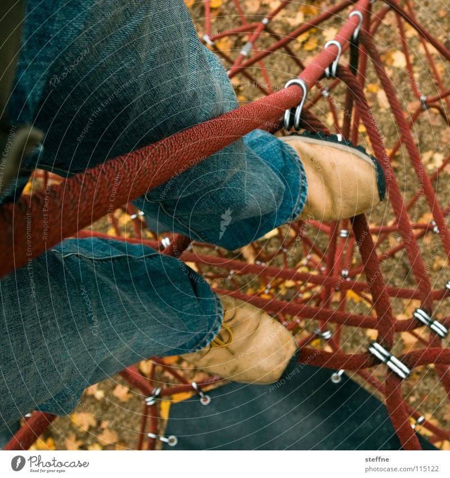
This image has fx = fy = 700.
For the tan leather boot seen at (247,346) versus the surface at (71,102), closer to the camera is the surface at (71,102).
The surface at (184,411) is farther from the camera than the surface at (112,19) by 70.6 cm.
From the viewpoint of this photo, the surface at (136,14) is 72.8 cm away.
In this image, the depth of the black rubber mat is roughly 132.6 cm.
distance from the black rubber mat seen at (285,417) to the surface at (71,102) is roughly 79.5 cm
